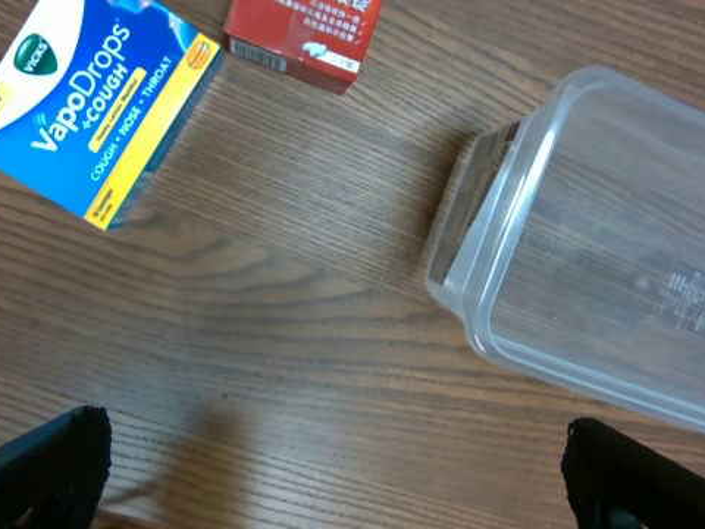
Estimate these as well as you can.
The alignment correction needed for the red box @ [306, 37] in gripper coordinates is 0.6 inches left and 2.8 inches up.
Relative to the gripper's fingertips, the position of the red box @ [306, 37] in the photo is higher.
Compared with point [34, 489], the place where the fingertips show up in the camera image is higher.
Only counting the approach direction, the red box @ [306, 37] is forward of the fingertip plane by 7.8 inches.
